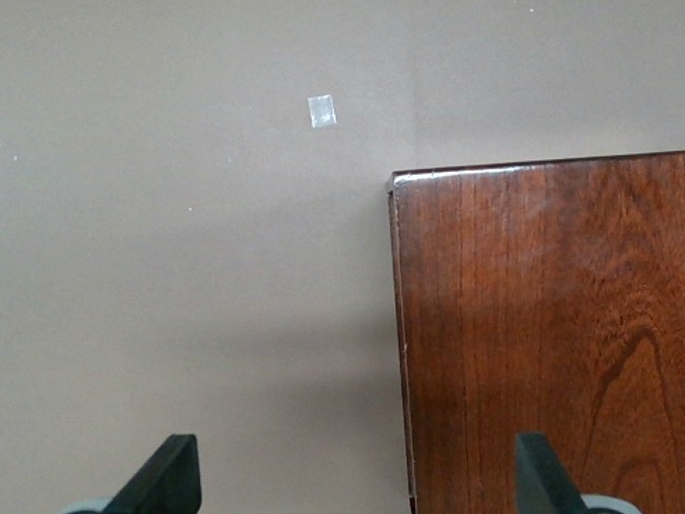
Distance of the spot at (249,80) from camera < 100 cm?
yep

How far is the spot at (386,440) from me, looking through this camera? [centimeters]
about 57.4 cm

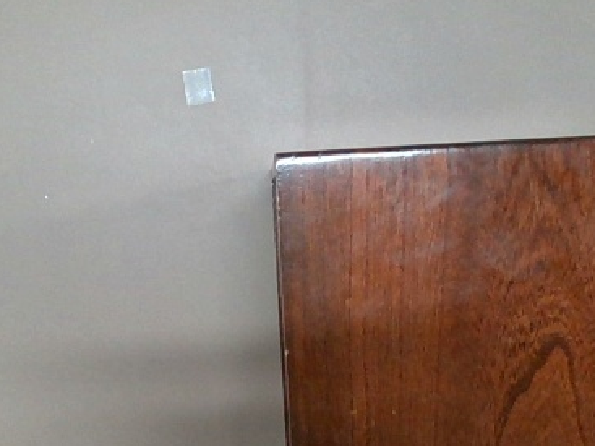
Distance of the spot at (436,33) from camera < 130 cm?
yep

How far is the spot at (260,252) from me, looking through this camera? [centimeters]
about 56.3 cm

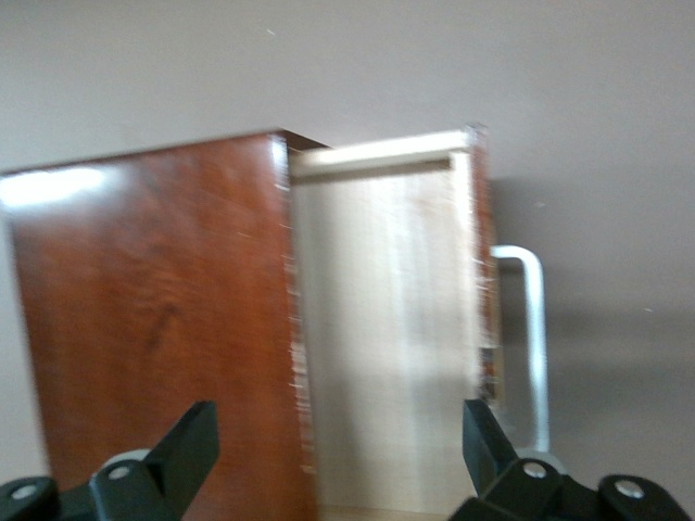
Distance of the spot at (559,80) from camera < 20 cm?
nope

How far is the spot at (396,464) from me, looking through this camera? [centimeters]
about 36.8 cm

